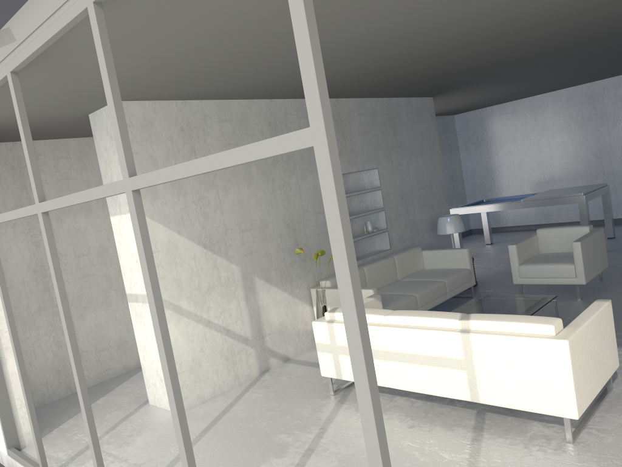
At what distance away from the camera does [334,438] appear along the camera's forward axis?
3.46 metres

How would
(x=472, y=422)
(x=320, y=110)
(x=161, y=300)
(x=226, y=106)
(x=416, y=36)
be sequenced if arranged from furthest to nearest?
(x=226, y=106), (x=416, y=36), (x=472, y=422), (x=161, y=300), (x=320, y=110)

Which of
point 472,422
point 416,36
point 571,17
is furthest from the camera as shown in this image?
point 571,17

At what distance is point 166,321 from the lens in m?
2.14

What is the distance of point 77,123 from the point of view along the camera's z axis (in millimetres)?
4716

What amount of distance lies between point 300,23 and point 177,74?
250 cm

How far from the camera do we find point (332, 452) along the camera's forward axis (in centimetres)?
328

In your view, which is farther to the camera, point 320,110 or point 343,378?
point 343,378

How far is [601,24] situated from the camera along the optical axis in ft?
14.5

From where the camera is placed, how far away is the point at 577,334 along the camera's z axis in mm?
2921

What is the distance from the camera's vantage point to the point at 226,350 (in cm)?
469

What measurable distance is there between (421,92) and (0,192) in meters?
4.75

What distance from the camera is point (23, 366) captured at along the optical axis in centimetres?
352

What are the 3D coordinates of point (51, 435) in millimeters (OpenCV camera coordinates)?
(-2085, 1626, 4335)

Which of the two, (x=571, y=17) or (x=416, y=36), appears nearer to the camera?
(x=416, y=36)

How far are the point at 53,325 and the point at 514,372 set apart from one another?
4.26 metres

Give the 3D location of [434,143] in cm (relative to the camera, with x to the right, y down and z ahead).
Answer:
(169, -123, 735)

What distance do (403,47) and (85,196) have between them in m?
2.64

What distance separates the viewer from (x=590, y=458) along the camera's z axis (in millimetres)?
2753

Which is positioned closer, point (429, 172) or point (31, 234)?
point (31, 234)

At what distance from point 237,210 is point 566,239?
3711mm

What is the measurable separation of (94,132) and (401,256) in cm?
352

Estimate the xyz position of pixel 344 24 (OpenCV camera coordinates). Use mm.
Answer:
(196, -1214, 3124)
